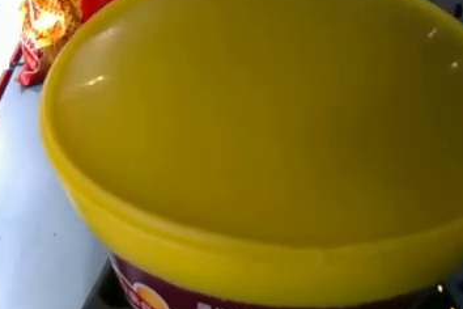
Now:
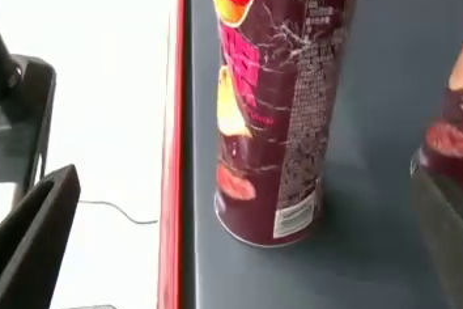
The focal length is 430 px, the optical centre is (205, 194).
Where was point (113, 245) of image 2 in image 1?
out of view
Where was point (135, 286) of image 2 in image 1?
out of view
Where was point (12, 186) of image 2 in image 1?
out of view
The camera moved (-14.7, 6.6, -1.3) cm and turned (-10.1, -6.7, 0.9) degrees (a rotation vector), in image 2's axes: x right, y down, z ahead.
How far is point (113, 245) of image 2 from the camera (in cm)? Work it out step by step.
Match in image 1: out of view, so can't triangulate
Estimated depth ≈ 136.0 cm
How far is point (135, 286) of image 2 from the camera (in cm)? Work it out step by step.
Match in image 1: out of view, so can't triangulate
Estimated depth ≈ 126.3 cm
